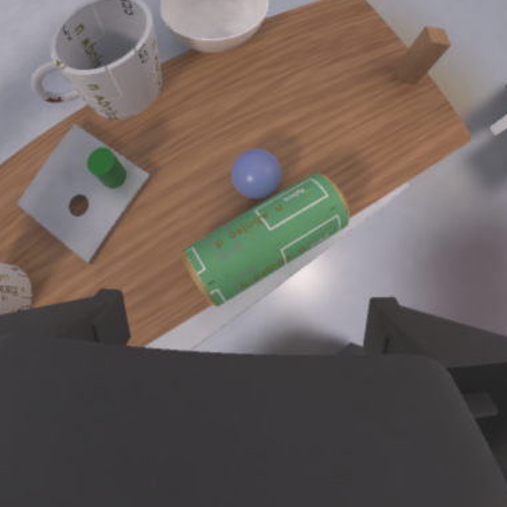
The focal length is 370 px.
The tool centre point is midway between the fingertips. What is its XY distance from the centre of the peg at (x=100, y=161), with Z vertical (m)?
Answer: around 0.157m
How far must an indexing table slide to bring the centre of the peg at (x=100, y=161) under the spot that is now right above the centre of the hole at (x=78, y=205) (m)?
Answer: around 0.042m
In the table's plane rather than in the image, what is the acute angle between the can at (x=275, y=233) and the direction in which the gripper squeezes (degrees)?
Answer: around 33 deg
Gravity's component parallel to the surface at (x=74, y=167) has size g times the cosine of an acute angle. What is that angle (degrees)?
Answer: around 90 deg
